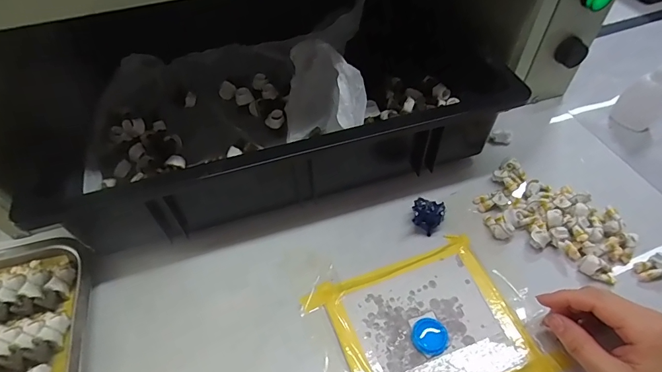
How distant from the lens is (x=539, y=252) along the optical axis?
376 millimetres

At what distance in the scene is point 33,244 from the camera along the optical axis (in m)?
0.414

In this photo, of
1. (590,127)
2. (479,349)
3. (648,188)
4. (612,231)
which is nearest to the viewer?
(479,349)

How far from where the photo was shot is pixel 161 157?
1.423 ft

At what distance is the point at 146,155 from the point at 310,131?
18.1 centimetres

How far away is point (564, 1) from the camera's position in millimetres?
403

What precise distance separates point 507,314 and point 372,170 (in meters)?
0.216

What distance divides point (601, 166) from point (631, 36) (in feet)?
1.447

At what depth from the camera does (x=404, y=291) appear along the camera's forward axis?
357 millimetres

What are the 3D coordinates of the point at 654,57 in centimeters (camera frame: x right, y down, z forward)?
(59.3, -23.5, 71.0)

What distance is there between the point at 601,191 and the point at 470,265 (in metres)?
0.281

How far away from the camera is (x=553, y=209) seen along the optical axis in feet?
1.297

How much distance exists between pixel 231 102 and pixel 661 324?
470 mm

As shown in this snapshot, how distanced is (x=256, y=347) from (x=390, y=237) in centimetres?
16.4

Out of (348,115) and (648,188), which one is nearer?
(348,115)

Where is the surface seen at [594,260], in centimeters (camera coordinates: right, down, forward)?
(23.9, 6.8, 35.2)

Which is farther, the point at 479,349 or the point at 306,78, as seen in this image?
the point at 306,78

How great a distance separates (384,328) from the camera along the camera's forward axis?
0.337 m

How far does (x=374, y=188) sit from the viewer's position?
472 millimetres

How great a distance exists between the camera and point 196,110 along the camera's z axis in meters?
0.492

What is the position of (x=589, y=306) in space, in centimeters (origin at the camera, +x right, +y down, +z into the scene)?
(19.2, 8.9, 28.7)

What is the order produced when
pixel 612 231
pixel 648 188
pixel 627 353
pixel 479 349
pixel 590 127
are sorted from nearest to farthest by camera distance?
pixel 627 353 < pixel 479 349 < pixel 612 231 < pixel 648 188 < pixel 590 127

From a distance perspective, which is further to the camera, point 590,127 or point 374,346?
point 590,127
